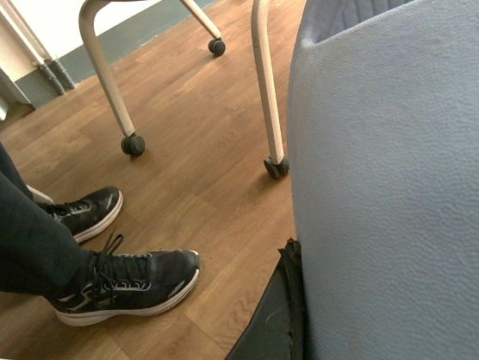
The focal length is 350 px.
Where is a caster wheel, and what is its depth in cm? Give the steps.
Pixel: (133, 143)
Edge pixels: (121, 144), (145, 144)
Size in pixels = 145 - 121 = 24 px
True size ~ 5.9 cm
Distance from the camera = focal length * true size / size in pixels = 350 * 5.9 / 24 = 86.0 cm
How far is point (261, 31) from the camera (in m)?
0.562
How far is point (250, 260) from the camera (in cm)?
63.5
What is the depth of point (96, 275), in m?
0.567
